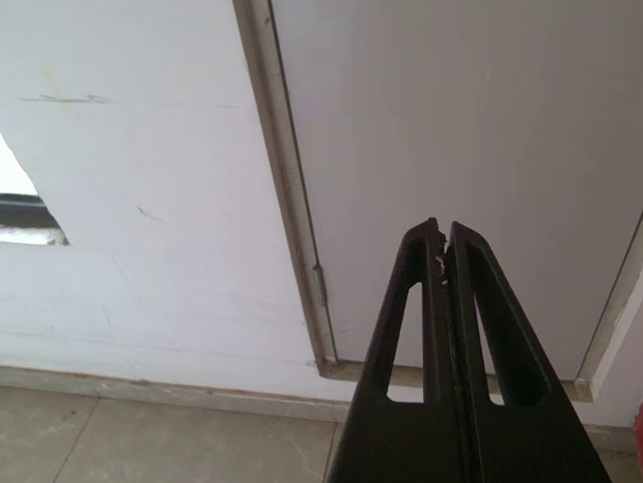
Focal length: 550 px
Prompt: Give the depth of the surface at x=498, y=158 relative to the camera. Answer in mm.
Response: Looks like 730 mm.

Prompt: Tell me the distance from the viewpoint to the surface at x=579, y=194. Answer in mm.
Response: About 738 mm.

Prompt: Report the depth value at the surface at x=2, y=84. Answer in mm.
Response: That's 796 mm.

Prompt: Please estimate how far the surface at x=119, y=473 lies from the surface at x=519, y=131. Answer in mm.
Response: 1131 mm

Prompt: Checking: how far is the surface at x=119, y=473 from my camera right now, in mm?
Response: About 1269 mm from the camera.

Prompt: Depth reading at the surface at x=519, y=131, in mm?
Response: The depth is 694 mm.

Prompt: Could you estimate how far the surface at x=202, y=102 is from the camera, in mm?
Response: 743 mm or so.

